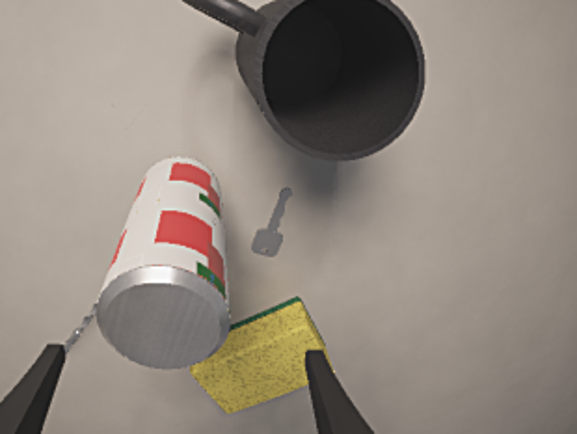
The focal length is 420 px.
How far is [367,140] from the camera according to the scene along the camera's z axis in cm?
16.9

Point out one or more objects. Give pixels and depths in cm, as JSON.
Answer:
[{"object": "sponge", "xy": [261, 358], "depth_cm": 29.7}, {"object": "can", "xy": [170, 271], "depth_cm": 14.3}, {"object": "key", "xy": [270, 231], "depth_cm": 28.9}, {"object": "mug", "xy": [326, 66], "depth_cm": 24.5}]

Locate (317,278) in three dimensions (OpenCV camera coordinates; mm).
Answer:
(22, 46, 317)

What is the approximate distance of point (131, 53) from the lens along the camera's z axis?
0.223 meters

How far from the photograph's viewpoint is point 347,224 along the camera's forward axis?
0.301 m

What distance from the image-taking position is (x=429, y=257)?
12.94 inches

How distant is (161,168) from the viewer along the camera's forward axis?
23.7cm

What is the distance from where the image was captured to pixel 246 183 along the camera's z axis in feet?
0.897

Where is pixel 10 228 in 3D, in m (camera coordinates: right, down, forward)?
(-0.199, 0.009, 0.255)

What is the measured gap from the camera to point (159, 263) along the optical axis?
0.144 metres

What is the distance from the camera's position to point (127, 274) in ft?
0.462
